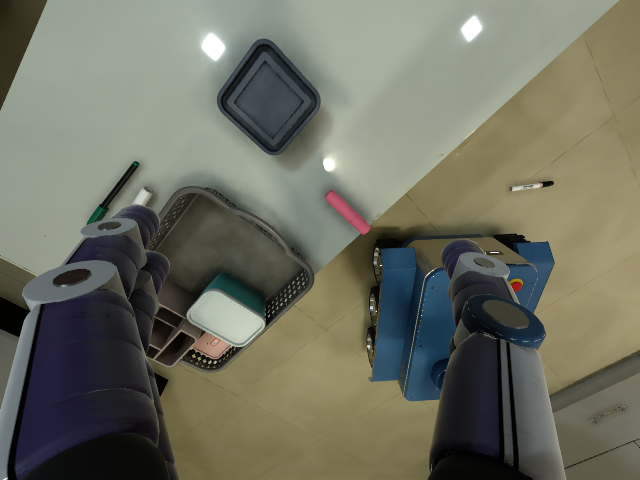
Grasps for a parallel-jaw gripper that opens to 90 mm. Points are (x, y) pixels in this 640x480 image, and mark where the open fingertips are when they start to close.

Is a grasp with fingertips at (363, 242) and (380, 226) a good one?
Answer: No

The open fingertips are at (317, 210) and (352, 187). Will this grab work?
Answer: Yes

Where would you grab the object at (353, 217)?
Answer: [[338, 218], [356, 201]]

